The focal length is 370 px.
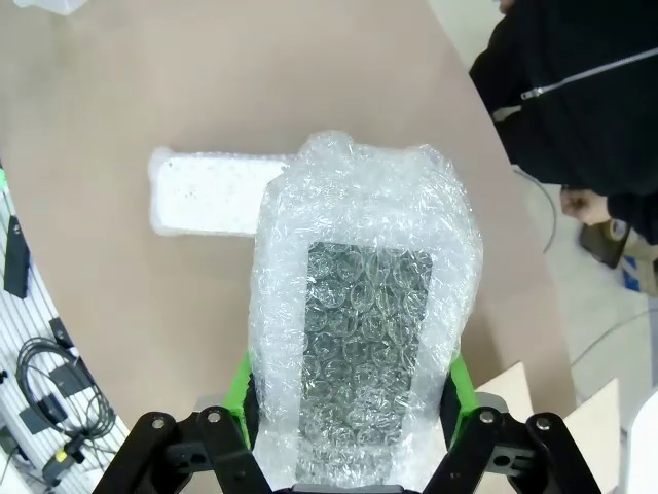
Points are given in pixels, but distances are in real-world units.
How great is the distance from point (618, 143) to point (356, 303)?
1.336ft

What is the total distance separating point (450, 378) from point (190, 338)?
36.3 cm

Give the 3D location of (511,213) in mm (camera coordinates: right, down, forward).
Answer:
(214, -48, 400)

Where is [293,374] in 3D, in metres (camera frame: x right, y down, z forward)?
(-0.011, 0.038, 0.115)

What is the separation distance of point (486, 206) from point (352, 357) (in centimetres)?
34.6

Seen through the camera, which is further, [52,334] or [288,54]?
[52,334]

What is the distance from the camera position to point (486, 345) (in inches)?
16.63

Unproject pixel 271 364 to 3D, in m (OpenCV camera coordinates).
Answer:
(-0.018, 0.035, 0.115)

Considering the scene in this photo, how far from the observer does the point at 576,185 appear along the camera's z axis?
1.624 ft

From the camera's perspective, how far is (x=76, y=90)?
36.2 cm

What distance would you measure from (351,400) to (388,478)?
41 mm

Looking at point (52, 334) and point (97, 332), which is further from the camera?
point (52, 334)

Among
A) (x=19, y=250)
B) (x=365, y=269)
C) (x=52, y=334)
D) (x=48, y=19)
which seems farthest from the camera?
(x=52, y=334)

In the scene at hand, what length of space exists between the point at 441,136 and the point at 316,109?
0.14m

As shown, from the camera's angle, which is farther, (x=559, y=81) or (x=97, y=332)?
(x=97, y=332)

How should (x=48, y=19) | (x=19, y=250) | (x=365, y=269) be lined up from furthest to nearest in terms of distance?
(x=19, y=250) > (x=48, y=19) > (x=365, y=269)

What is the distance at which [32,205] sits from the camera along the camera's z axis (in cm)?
38.1

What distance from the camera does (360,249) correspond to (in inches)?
4.01

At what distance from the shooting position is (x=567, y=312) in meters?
1.41

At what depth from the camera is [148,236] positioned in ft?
1.29

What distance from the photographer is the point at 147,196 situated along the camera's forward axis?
386 millimetres

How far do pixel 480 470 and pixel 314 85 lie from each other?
384 mm

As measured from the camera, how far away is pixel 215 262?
400 mm
